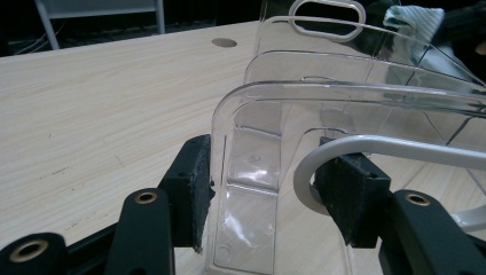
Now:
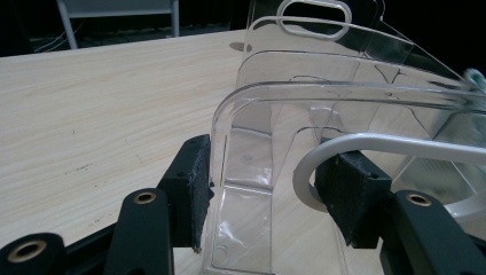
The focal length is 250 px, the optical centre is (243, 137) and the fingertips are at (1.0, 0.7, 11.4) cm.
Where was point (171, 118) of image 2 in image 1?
[151, 118]
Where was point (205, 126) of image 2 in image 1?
[186, 125]
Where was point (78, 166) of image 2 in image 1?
[54, 170]
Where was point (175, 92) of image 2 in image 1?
[156, 91]
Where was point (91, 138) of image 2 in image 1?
[68, 140]
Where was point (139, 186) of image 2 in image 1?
[118, 187]
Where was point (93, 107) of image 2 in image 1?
[71, 109]
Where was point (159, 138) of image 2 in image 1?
[139, 138]
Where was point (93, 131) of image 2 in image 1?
[70, 133]
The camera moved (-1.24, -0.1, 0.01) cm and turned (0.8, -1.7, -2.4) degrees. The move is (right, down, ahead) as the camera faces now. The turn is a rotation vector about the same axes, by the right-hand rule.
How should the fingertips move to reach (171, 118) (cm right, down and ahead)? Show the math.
Match in image 1: (151, 118)
Lens distortion: small
With the camera's turn undone = (151, 118) rotated by (-0.8, 1.7, 2.4) degrees = (160, 118)
Disparity in x = 160 - 171 = -11 px
Pixels from centre = 160 - 243 = -83 px
Depth = (focal length · move right - pixels from centre · move ahead) / disparity = (250 · (-1.24) - (-83) · 0.01) / (-11) = (-310 - (-0.83)) / (-11) = -309.17 / (-11) = 28.1 cm
Right of the camera = (x - centre x) · depth / focal length = (171 - 243) · 28.1 / 250 = -8.1 cm
Down from the camera = (y - centre y) · depth / focal length = (118 - 137) · 28.1 / 250 = -2.1 cm
From the fingertips = (right, down, depth) - fingertips = (-8.1, -2.1, 28.1) - (1.0, 0.7, 11.4) = (-9.1, -2.8, 16.7) cm
Between the fingers? no
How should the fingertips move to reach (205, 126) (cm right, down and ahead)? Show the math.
Match in image 1: (186, 125)
Lens distortion: small
With the camera's turn undone = (186, 125) rotated by (-0.8, 1.7, 2.4) degrees = (194, 126)
Disparity in x = 194 - 205 = -11 px
Pixels from centre = 194 - 243 = -49 px
Depth = (focal length · move right - pixels from centre · move ahead) / disparity = (250 · (-1.24) - (-49) · 0.01) / (-11) = (-310 - (-0.49)) / (-11) = -309.51 / (-11) = 28.1 cm
Right of the camera = (x - centre x) · depth / focal length = (205 - 243) · 28.1 / 250 = -4.3 cm
Down from the camera = (y - centre y) · depth / focal length = (126 - 137) · 28.1 / 250 = -1.2 cm
From the fingertips = (right, down, depth) - fingertips = (-4.3, -1.2, 28.1) - (1.0, 0.7, 11.4) = (-5.3, -1.9, 16.7) cm
Between the fingers? no
